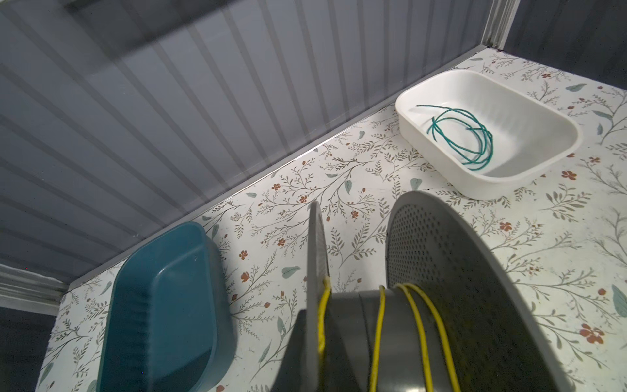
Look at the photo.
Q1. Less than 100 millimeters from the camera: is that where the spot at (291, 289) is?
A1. No.

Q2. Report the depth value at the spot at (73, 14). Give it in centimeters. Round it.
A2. The spot at (73, 14) sits about 27 centimeters away.

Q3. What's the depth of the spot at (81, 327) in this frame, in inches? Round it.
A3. Maybe 16 inches.

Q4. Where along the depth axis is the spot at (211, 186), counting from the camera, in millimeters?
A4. 513 millimeters or so.

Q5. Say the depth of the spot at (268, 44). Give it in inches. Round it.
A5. Close to 15 inches.

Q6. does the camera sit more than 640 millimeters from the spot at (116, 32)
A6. No.

